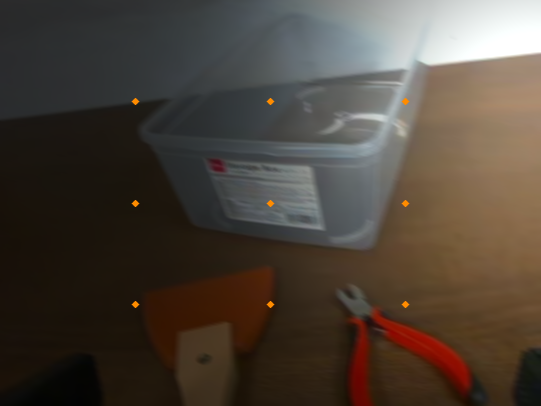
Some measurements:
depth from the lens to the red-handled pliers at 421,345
Approximately 9.8 in

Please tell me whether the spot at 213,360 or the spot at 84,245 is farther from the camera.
The spot at 84,245

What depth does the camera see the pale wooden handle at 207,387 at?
Approximately 9.9 in

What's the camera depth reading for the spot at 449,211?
Approximately 13.7 in

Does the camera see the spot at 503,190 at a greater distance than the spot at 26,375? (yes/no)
Yes

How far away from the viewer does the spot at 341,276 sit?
Approximately 12.5 in

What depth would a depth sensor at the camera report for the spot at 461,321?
Approximately 10.5 in

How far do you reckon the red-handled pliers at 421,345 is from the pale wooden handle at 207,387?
Approximately 5.0 in

